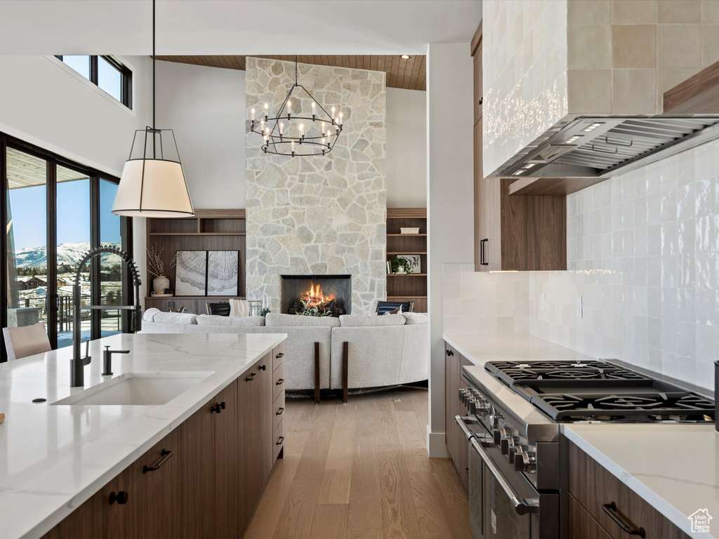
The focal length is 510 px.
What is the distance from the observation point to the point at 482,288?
11.3 ft

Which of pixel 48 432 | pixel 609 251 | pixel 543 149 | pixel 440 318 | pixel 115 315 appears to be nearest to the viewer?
pixel 48 432

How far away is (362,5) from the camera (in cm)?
295

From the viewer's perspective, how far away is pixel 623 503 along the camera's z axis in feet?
3.58

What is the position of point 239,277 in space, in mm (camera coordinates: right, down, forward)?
(-2074, 139, 8734)

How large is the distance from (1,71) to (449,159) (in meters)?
4.50

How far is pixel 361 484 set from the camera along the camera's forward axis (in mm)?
3062

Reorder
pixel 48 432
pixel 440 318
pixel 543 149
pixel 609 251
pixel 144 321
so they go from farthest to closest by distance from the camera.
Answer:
pixel 144 321 → pixel 440 318 → pixel 609 251 → pixel 543 149 → pixel 48 432

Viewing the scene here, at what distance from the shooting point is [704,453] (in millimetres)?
1146

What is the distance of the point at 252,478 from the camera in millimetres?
2531

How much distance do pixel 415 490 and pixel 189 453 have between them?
5.80 feet

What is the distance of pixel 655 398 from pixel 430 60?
2.69 metres

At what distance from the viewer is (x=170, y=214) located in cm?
255

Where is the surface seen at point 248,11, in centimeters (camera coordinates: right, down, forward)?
(-66, -155, 304)

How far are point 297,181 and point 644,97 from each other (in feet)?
24.1

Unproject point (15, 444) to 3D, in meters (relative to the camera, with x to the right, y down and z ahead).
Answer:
(-0.81, 0.41, 1.19)

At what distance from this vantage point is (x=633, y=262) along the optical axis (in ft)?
6.85

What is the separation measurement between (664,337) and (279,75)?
783 cm

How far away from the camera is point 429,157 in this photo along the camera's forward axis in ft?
11.6

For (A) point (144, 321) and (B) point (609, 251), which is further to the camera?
(A) point (144, 321)

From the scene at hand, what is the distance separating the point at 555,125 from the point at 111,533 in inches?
59.4

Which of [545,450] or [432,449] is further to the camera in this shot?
[432,449]
